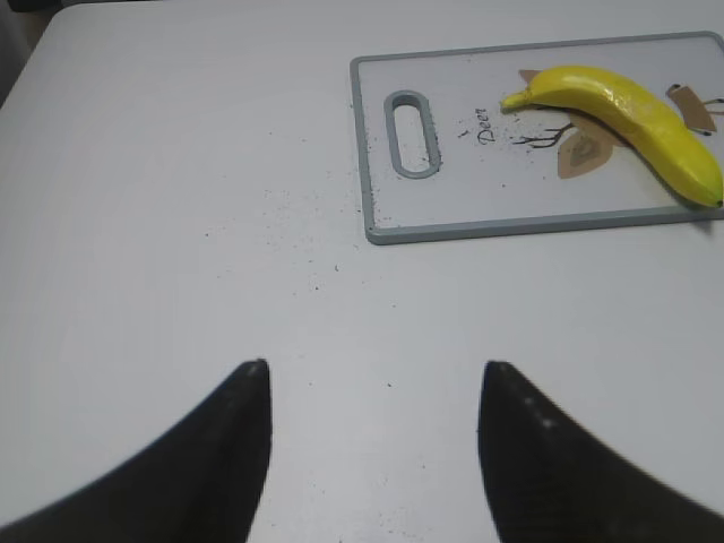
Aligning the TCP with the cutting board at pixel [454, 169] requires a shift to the right.
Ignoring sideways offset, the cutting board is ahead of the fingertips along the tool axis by 349 millimetres.
